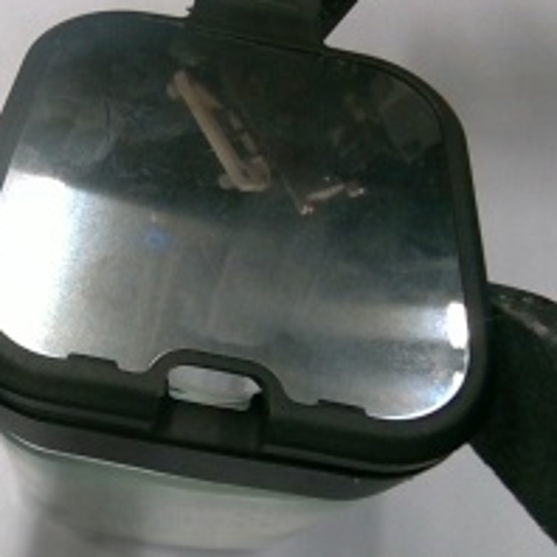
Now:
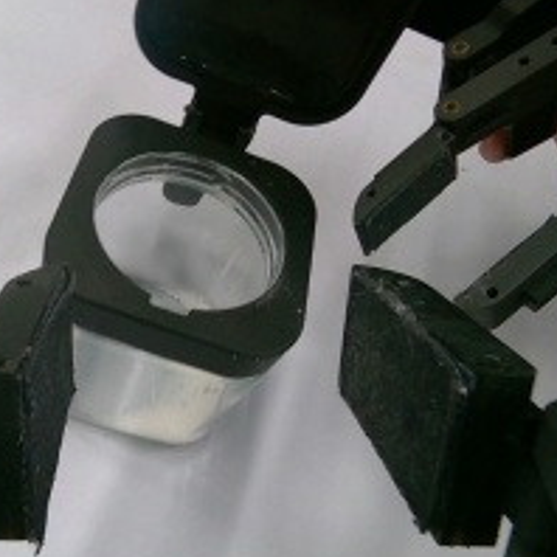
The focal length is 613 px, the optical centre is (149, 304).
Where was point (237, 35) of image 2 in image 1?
out of view
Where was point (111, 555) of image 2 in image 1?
out of view
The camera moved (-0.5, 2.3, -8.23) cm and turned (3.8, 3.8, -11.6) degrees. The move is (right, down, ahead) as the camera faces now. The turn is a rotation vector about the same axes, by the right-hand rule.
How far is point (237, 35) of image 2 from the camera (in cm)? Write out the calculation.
Same point in image 1: out of view, so can't triangulate
Depth by eye ≈ 17.5 cm
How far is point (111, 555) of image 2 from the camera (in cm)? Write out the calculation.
Same point in image 1: out of view, so can't triangulate
Depth by eye ≈ 20.3 cm
